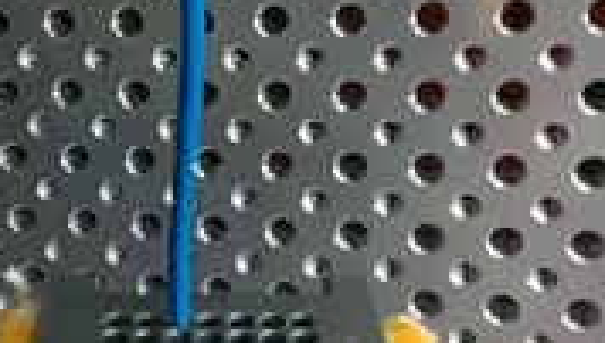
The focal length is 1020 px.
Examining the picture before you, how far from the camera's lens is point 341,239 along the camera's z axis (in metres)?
0.290

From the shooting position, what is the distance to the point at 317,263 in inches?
11.52

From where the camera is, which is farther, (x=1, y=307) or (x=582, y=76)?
(x=1, y=307)

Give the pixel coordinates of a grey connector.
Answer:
(212,341)

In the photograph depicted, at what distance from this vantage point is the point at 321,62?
27.1cm

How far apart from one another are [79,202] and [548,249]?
132mm

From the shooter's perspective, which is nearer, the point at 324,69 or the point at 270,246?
the point at 324,69

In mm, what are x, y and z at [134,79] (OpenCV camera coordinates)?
(-47, -26, 282)

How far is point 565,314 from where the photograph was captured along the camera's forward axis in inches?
11.22

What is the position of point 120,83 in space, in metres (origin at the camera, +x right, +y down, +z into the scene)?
(-0.051, -0.025, 0.282)

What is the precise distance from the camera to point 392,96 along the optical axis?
0.890ft

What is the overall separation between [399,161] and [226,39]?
57mm

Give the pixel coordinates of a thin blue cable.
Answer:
(188, 22)

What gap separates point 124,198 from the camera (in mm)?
295

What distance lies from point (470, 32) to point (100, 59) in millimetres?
100

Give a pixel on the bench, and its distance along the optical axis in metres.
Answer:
(572, 106), 0.264 metres

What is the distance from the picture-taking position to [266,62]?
273 mm

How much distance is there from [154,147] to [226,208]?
2.7 cm

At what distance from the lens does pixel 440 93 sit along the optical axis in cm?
27.2

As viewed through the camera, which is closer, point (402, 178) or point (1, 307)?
point (402, 178)
